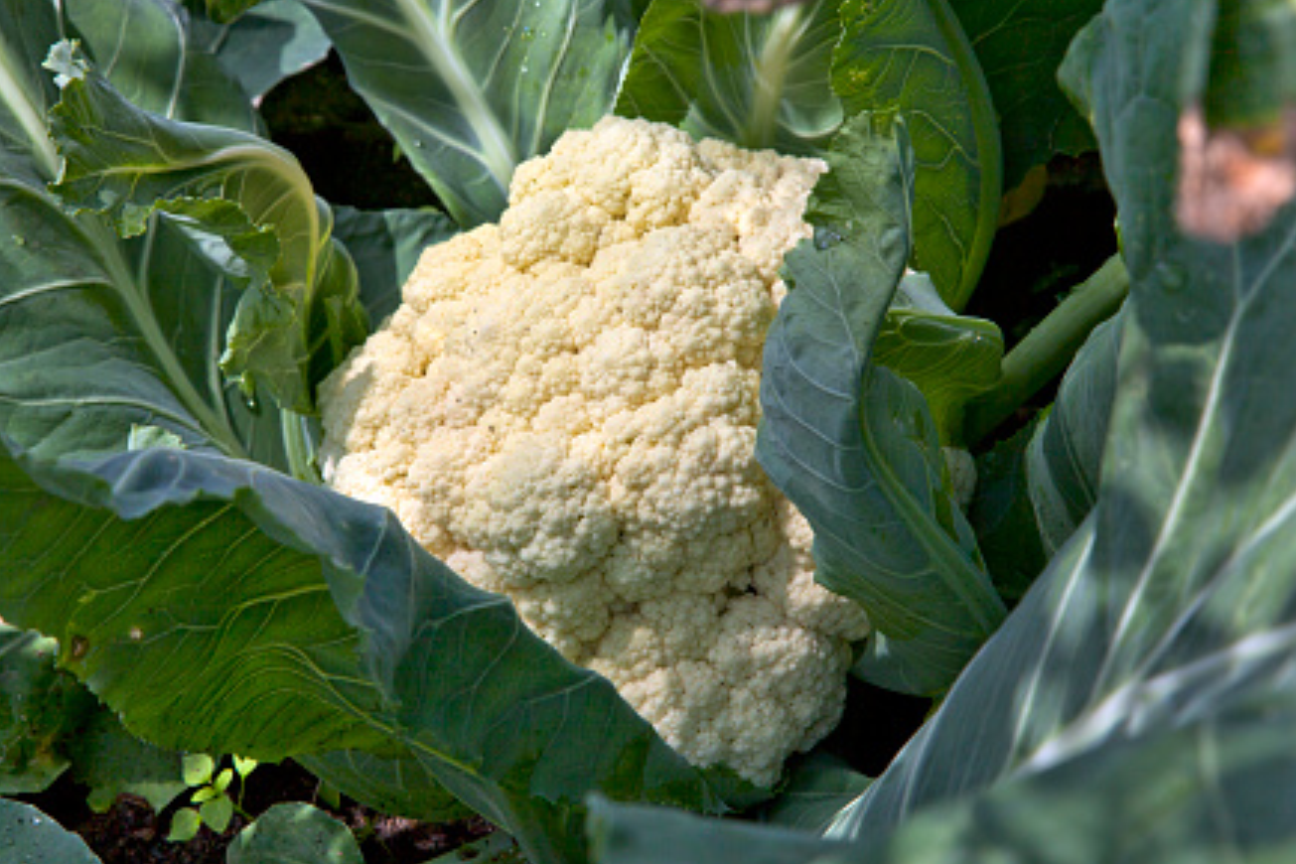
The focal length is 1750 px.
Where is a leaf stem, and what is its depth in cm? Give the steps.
Location: (1050, 347)
Edges: (966, 442), (1124, 269)
Apparent size = sqrt((1124 - 966)**2 + (442 - 269)**2) = 234 px
Actual size ~ 7.0 cm
Depth = focal length * actual size / apparent size = 1750 * 7.0 / 234 = 52.4 cm
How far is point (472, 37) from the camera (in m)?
0.543
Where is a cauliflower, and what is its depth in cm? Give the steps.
Location: (612, 433)
Edges: (522, 165), (761, 785)
Apparent size = sqrt((761 - 522)**2 + (785 - 165)**2) = 664 px
Actual size ~ 18.4 cm
Depth = focal length * actual size / apparent size = 1750 * 18.4 / 664 = 48.5 cm
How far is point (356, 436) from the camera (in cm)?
51.0
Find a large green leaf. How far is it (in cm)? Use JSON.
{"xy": [299, 636], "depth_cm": 41.9}
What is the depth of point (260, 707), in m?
0.450
